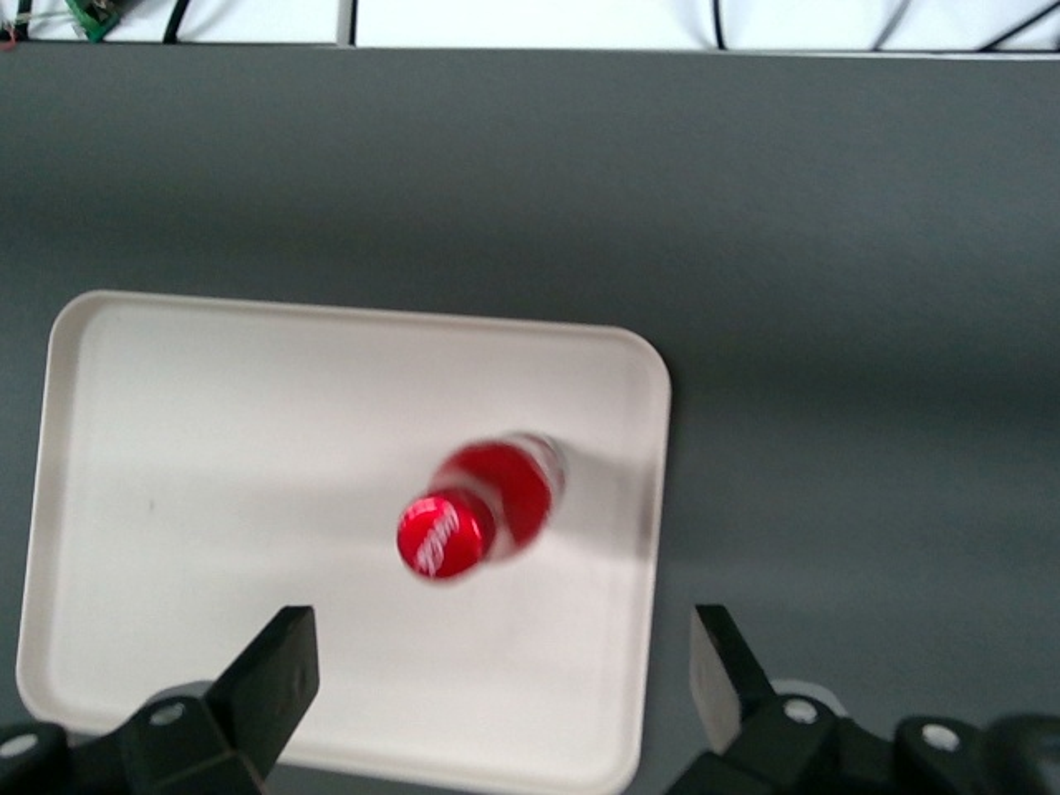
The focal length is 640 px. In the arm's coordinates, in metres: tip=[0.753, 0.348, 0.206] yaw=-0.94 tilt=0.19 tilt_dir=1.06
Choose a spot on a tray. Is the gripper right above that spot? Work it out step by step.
Tray: at (216, 497)
Spot straight below the gripper: (534, 545)
Gap right in the picture ≈ -0.207 m
Gap up in the picture ≈ 0.004 m
Picture right, in the arm's axes = (cos(yaw), sin(yaw)) = (cos(-0.94), sin(-0.94)) = (0.590, -0.808)
Picture up, in the arm's axes = (-sin(yaw), cos(yaw)) = (0.808, 0.590)
Move = gap right * picture right + gap up * picture up = -0.207 * (0.590, -0.808) + 0.004 * (0.808, 0.590) = (-0.119, 0.170) m
Goal = tip + move = (0.753, 0.348) + (-0.119, 0.170) = (0.634, 0.518) m
Distance to move = sqrt((-0.119)^2 + 0.170^2) = 0.208 m
Lined up (within 0.02 m)? 0.208 >= 0.02, so no
